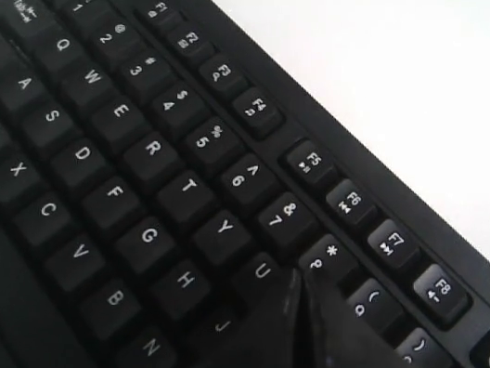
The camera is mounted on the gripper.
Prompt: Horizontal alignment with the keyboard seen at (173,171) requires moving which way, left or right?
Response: left

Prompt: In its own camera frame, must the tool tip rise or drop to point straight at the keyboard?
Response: up

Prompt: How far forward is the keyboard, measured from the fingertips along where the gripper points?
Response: about 4.5 cm

